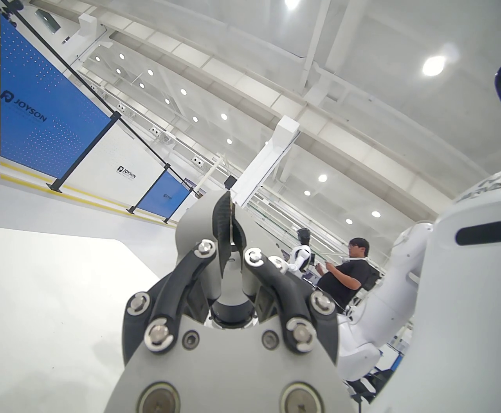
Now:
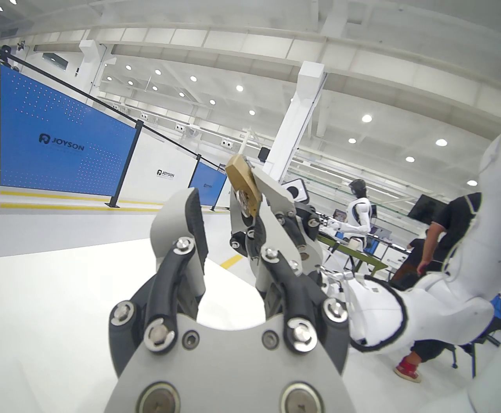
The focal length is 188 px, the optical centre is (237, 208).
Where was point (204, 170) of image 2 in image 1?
[169, 180]
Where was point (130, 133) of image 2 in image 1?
[102, 120]
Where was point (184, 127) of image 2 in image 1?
[160, 132]
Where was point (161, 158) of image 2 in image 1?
[126, 155]
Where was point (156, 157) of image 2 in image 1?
[121, 152]
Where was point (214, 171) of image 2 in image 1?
[178, 184]
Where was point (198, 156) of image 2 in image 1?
[166, 165]
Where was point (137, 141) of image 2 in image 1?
[107, 131]
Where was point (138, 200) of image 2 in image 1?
[86, 191]
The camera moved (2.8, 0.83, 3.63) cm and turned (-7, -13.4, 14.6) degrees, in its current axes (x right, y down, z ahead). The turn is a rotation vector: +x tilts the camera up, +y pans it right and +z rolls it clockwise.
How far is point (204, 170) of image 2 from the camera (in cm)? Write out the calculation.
In image 1: (169, 180)
Lens distortion: small
With the camera's turn undone = (169, 180) rotated by (7, 13.4, -14.6) degrees = (207, 171)
Shift in x = 207 - 204 = 3 px, too small to triangulate
Estimated depth ≈ 388.8 cm
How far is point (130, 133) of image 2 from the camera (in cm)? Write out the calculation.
In image 1: (102, 120)
Lens distortion: small
With the camera's turn undone = (102, 120) rotated by (7, 13.4, -14.6) degrees = (137, 134)
Shift in x = 137 - 130 = 7 px, too small to triangulate
Estimated depth ≈ 220.4 cm
